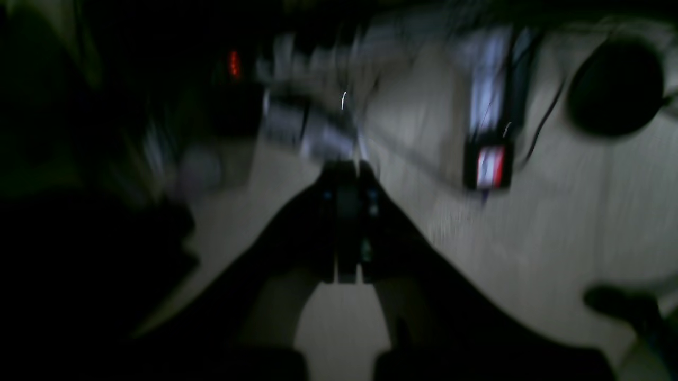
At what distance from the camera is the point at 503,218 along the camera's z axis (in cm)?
26.2

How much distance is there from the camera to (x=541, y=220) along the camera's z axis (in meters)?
0.260

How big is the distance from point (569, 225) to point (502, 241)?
0.189 feet

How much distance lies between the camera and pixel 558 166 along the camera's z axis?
0.239 metres

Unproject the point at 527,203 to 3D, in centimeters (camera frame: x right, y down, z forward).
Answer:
(16.3, 0.9, 25.5)

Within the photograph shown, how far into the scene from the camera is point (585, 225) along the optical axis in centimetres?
25.7

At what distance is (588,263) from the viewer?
0.273 m

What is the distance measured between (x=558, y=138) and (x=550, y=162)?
0.021m

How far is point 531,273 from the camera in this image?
0.933ft

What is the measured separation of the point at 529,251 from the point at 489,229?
0.047 meters

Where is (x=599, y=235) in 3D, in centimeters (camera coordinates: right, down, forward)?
(23.3, 3.8, 25.9)

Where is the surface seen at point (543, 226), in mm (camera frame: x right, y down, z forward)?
(181, 30, 262)

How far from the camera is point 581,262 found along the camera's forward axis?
0.273m

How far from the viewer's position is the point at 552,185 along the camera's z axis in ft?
0.806

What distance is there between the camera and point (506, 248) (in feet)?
0.904

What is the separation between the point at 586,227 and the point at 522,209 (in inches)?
2.37
